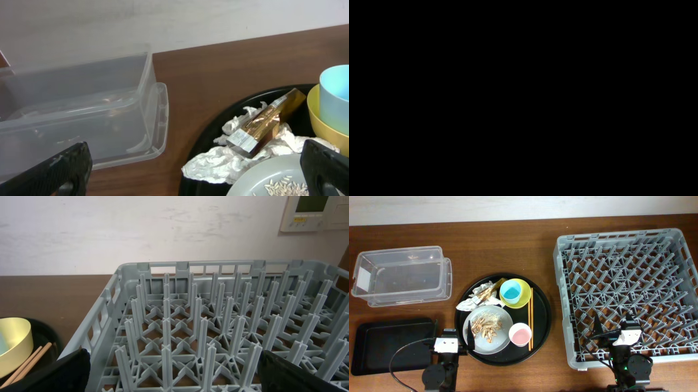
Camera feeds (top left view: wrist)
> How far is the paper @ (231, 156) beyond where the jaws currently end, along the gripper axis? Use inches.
4.9
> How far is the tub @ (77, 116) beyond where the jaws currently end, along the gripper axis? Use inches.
5.2
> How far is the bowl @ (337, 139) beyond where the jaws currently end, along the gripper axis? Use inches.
4.7
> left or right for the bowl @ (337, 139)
right
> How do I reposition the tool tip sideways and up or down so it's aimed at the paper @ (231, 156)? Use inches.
right: 1.6 and down: 5.2
